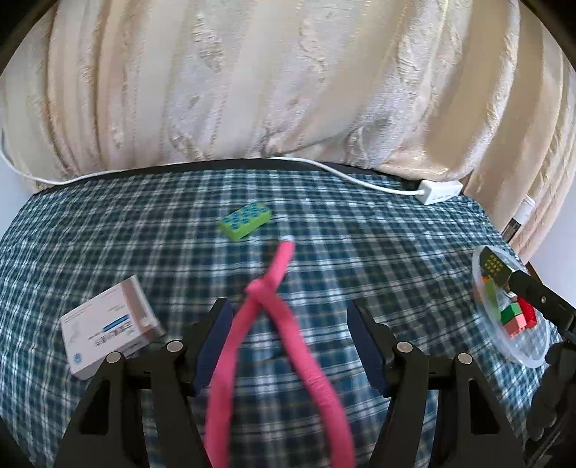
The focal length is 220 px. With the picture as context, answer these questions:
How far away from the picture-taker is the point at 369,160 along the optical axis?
392 millimetres

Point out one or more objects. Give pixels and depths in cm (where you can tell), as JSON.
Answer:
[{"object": "white medicine box", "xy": [110, 326], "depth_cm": 12.9}, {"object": "cream curtain", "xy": [269, 77], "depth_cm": 29.8}, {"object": "checked cloth", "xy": [378, 252], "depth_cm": 26.7}, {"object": "pink twisted foam tie", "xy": [290, 329]}]

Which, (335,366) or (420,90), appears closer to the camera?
(335,366)

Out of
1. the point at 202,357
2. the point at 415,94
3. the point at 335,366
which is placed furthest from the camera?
the point at 415,94

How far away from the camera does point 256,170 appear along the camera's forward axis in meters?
0.385

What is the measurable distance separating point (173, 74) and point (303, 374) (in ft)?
1.373

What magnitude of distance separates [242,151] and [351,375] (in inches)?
15.21

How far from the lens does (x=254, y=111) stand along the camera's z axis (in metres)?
0.335

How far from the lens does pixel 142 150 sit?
13.40 inches

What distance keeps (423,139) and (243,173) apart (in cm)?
39.5

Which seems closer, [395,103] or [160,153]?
[395,103]

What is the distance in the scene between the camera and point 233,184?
338 millimetres

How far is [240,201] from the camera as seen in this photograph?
0.308m

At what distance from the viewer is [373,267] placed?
246 millimetres

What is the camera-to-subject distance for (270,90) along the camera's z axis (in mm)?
313

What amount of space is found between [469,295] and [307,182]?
0.313 metres

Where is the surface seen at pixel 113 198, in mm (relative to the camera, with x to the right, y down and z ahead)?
(-287, -62, 282)

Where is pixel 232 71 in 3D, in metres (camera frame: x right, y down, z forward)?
(-0.090, -0.264, 0.282)
